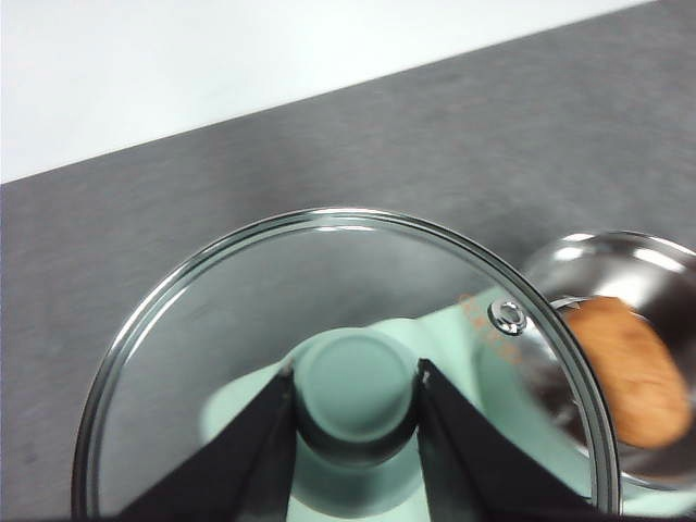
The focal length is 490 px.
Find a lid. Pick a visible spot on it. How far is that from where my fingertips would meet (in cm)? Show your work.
Where the fingertips would meet: at (360, 380), depth ≈ 12.3 cm
Lid: at (342, 293), depth ≈ 18.1 cm
Ahead = object depth - fingertip depth = 18.1 - 12.3 = 5.8 cm
Right of the fingertips ≈ -0.6 cm
Down from the fingertips ≈ -1.8 cm
Distance = √(ahead² + right² + down²) = √(5.8² + (-0.6)² + (-1.8)²) = 6.1 cm
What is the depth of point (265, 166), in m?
0.522
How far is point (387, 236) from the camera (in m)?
0.184
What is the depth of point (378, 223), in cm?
18.5
